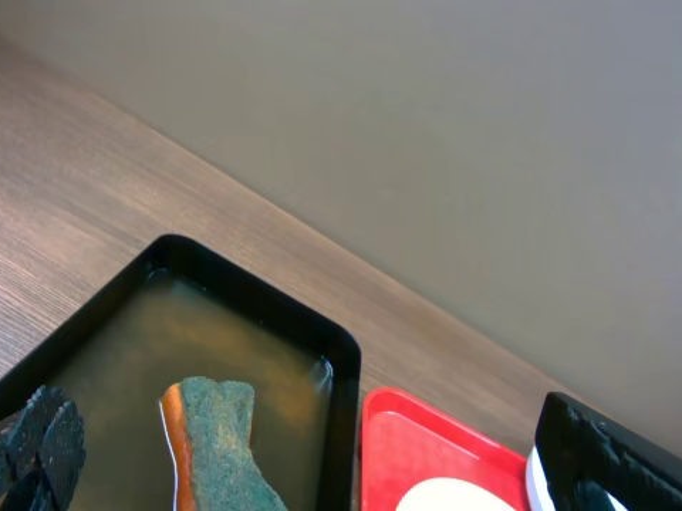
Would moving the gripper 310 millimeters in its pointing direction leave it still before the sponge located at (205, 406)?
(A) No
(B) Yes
A
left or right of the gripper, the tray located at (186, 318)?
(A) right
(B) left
B
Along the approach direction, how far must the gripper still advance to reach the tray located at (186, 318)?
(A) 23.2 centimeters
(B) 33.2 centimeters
A
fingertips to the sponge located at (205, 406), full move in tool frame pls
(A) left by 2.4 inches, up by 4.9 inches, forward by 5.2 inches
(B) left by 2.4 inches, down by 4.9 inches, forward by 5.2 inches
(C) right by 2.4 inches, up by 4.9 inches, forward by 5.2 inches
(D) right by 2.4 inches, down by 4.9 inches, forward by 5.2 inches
B
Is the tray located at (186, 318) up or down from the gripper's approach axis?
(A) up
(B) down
B
